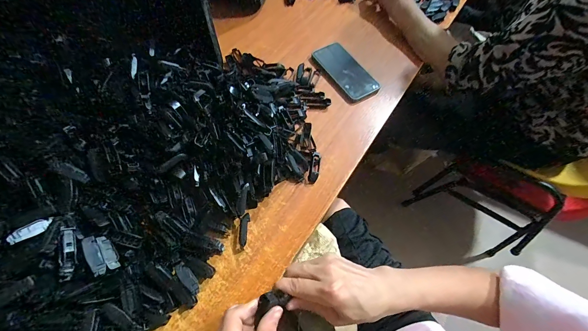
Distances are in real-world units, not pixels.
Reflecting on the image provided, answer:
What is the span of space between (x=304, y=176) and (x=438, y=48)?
1.340ft

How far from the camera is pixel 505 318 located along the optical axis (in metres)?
0.281

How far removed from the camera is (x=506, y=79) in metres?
0.532

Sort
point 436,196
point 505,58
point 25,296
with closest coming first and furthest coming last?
point 25,296 < point 505,58 < point 436,196

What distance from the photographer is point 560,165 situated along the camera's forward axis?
2.123 ft

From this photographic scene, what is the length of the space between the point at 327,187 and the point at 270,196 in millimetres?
101

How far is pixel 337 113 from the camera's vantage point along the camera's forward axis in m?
0.538

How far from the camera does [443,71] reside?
57.6cm

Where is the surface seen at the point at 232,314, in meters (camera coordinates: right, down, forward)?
(-0.057, 0.139, 0.247)

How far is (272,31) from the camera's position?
0.651m

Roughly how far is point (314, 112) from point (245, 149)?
0.179 m

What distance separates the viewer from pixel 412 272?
316mm

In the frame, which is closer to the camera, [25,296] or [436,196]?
[25,296]

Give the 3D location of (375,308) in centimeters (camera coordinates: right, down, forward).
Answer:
(8.2, 14.4, 26.7)

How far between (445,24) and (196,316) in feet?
2.737

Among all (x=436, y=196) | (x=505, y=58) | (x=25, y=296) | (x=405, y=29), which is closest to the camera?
(x=25, y=296)

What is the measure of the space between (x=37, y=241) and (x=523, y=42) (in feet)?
2.675

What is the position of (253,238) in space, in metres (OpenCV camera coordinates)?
(-0.064, 0.115, 0.416)

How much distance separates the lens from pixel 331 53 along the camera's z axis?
613mm

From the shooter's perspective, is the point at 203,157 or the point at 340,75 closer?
the point at 203,157

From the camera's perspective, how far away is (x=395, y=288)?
288 millimetres

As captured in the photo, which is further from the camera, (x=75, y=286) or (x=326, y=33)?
(x=326, y=33)
